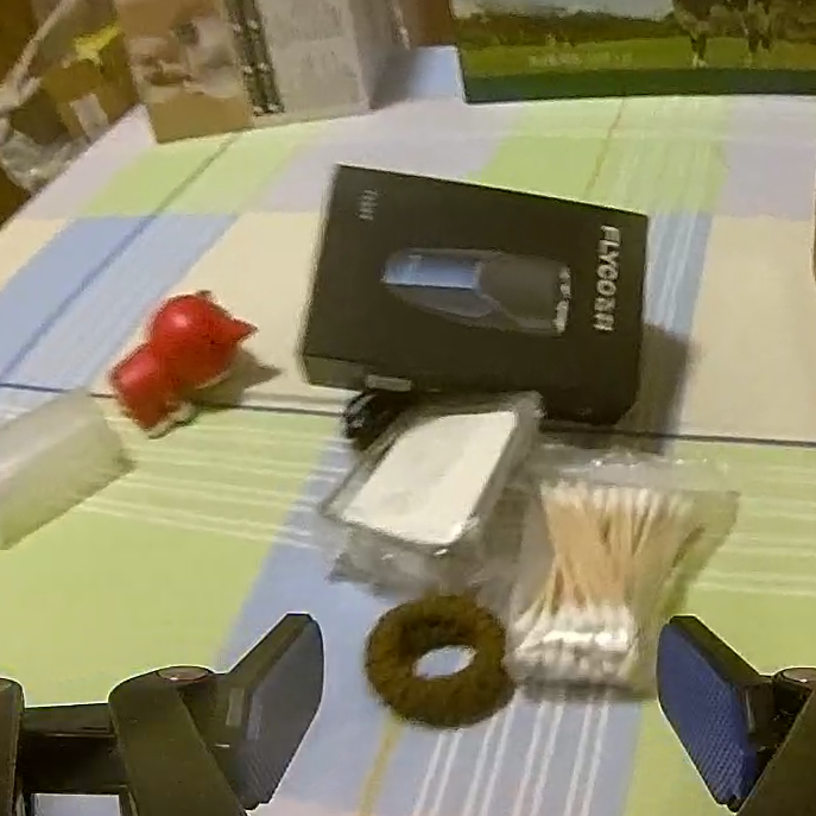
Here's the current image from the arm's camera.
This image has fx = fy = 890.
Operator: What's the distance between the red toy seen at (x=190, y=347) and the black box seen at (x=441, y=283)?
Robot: 0.135 meters
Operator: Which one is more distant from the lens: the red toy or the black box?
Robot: The red toy
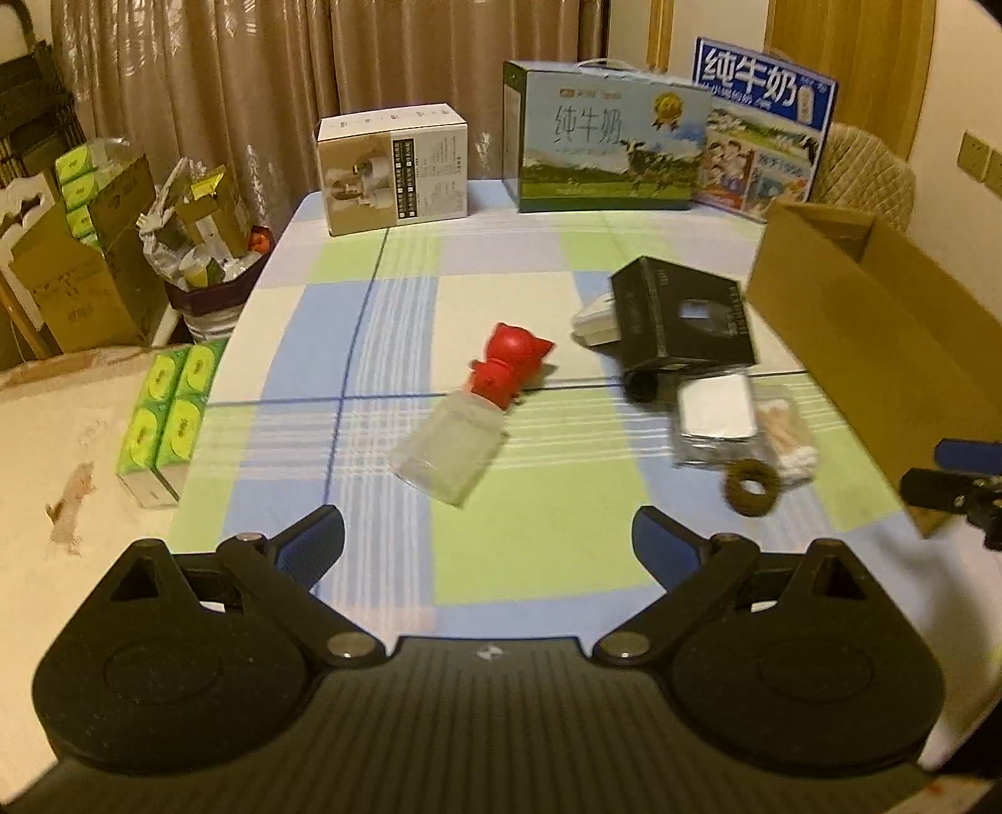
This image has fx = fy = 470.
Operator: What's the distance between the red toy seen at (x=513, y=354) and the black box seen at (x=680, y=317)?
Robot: 0.127 meters
